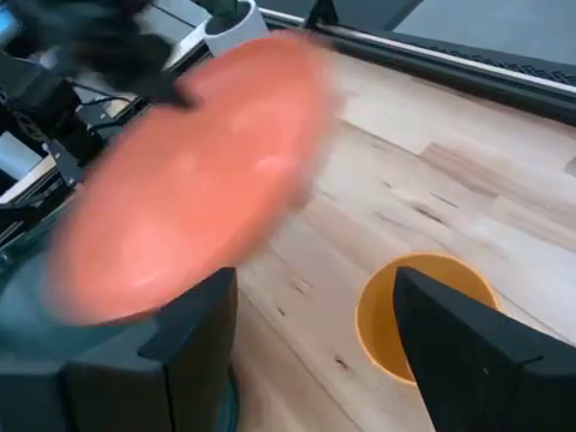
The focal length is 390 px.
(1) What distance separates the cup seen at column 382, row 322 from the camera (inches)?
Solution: 10.2 inches.
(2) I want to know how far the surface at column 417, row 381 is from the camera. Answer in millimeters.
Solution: 90 millimeters.
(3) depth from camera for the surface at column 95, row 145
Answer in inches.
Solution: 25.7 inches.
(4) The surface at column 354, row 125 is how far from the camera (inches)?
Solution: 18.8 inches.
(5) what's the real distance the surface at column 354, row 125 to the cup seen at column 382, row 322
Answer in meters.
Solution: 0.283 meters.
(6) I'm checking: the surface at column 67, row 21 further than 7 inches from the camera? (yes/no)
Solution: Yes.
